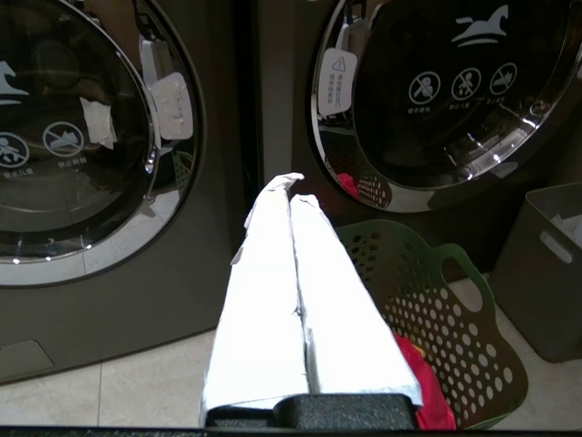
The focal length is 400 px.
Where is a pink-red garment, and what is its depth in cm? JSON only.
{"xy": [436, 417], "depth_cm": 64.9}
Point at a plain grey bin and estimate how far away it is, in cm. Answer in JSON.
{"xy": [570, 305], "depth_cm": 76.1}
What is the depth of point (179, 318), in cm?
88.3
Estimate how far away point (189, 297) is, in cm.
85.1
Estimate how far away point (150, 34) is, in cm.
50.8
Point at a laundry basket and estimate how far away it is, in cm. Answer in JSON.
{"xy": [473, 360], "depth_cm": 64.2}
